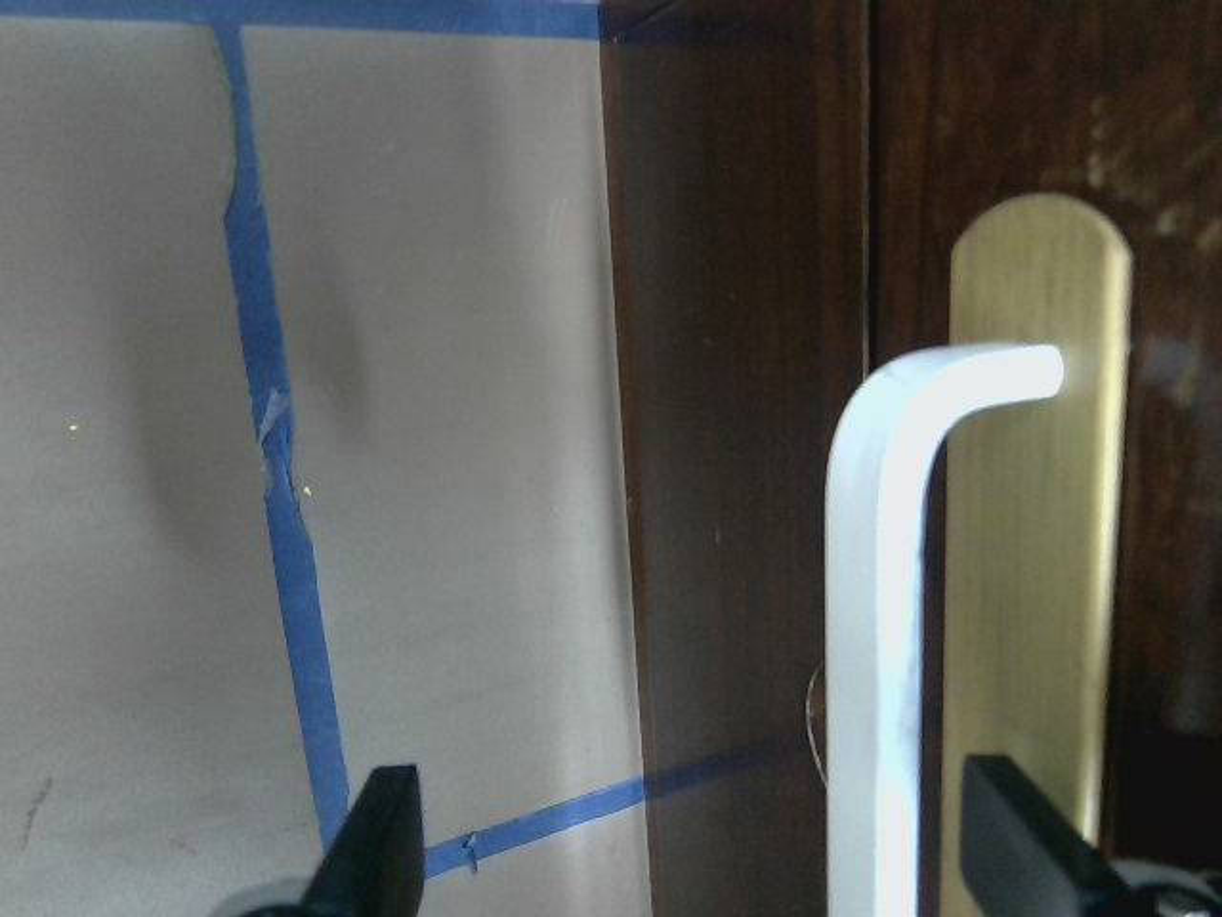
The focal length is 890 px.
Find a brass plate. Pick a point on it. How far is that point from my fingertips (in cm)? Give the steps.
Where the fingertips would meet: at (684, 779), depth ≈ 16.0 cm
Brass plate: at (1041, 537), depth ≈ 12.9 cm
Ahead = object depth - fingertip depth = 12.9 - 16.0 = -3.1 cm
Right of the fingertips ≈ 4.9 cm
Down from the fingertips ≈ -4.6 cm
Distance = √(ahead² + right² + down²) = √((-3.1)² + 4.9² + (-4.6)²) = 7.4 cm
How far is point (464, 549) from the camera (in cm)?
26.0
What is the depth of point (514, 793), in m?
0.279
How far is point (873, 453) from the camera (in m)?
0.118
